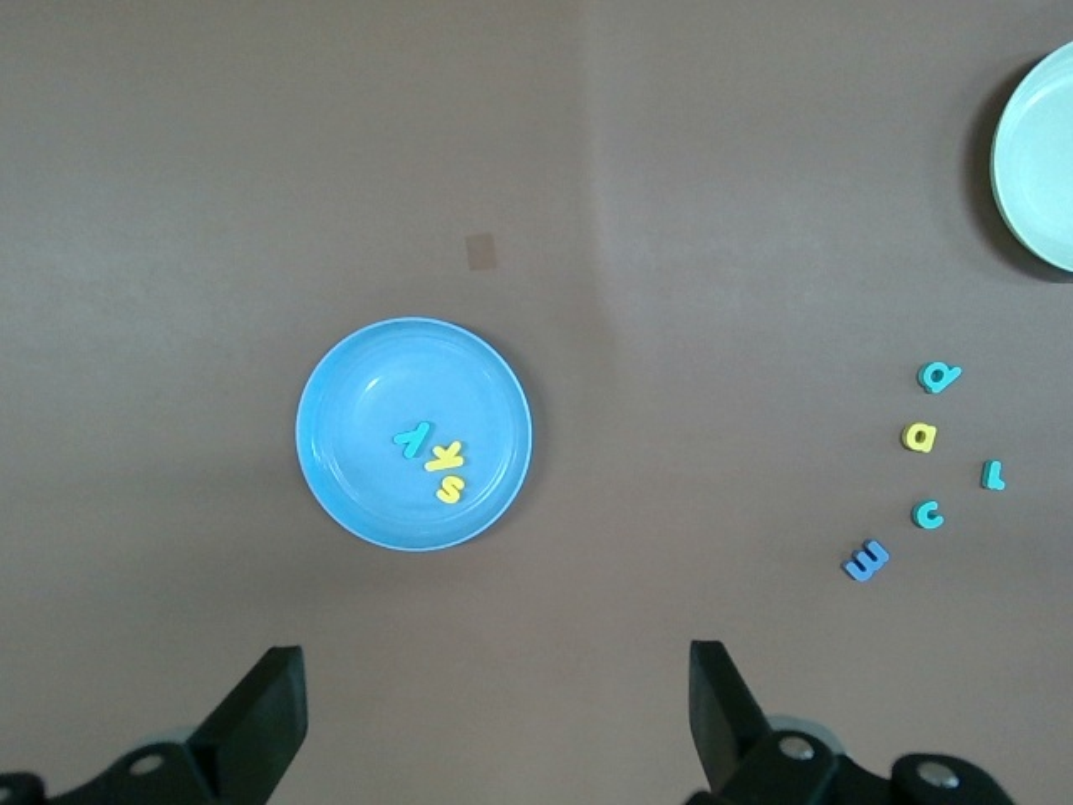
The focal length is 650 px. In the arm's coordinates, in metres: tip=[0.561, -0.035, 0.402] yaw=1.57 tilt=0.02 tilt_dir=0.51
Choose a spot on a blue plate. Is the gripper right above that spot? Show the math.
Blue plate: pixel (411, 389)
Where the gripper would land: (525, 434)
Error right in the image ≈ -0.097 m
Error up in the image ≈ 0.039 m
Image right, in the arm's axes = (cos(yaw), sin(yaw)) = (cos(1.57), sin(1.57)) = (0.001, 1.000)
Image up, in the arm's axes = (-sin(yaw), cos(yaw)) = (-1.000, 0.001)
Move = error right × image right + error up × image up = -0.097 × (0.001, 1.000) + 0.039 × (-1.000, 0.001) = (-0.039, -0.097) m
Goal = tip + move = (0.561, -0.035) + (-0.039, -0.097) = (0.522, -0.132) m
Distance to move = √((-0.039)² + (-0.097)²) = 0.105 m
Lined up (within 0.02 m)? 0.105 ≥ 0.02, so no
